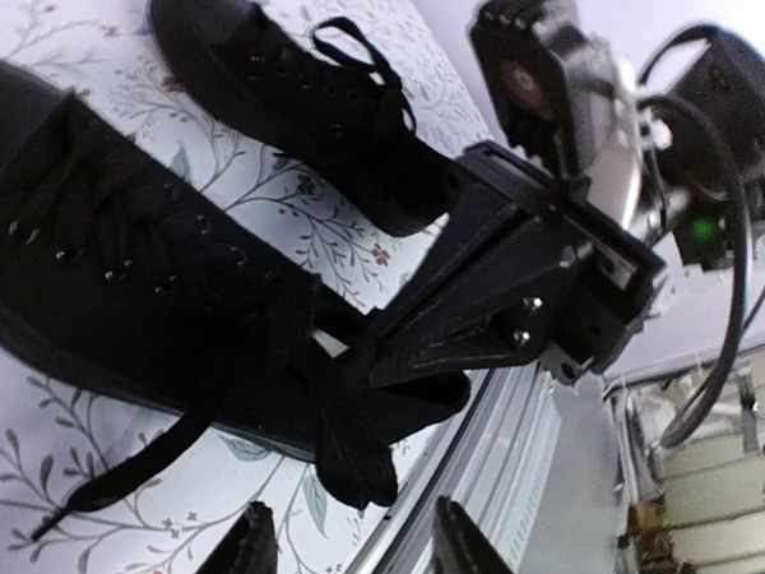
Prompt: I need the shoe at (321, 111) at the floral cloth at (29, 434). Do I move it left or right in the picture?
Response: left

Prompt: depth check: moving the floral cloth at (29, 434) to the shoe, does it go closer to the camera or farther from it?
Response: farther

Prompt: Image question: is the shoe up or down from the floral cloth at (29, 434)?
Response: up

